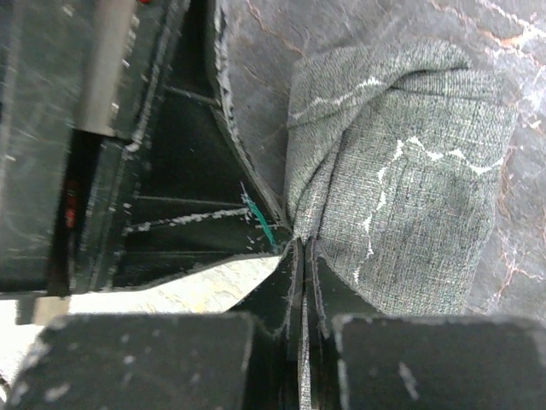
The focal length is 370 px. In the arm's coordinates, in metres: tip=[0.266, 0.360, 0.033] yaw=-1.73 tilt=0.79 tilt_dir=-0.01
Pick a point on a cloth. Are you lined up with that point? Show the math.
Cloth: pixel (403, 124)
Spot straight below the gripper: (314, 236)
Gap right in the image ≈ 0.038 m
Gap up in the image ≈ 0.049 m
Image right, in the arm's axes = (cos(yaw), sin(yaw)) = (cos(-1.73), sin(-1.73)) = (-0.159, -0.987)
Image up, in the arm's axes = (-sin(yaw), cos(yaw)) = (0.987, -0.159)
Move = gap right · image right + gap up · image up = 0.038 · (-0.159, -0.987) + 0.049 · (0.987, -0.159) = (0.042, -0.045) m
Target = tip + move = (0.266, 0.360) + (0.042, -0.045) = (0.308, 0.315) m
Distance to move = √(0.042² + (-0.045)²) = 0.062 m
Lined up (within 0.02 m)? 0.062 ≥ 0.02, so no
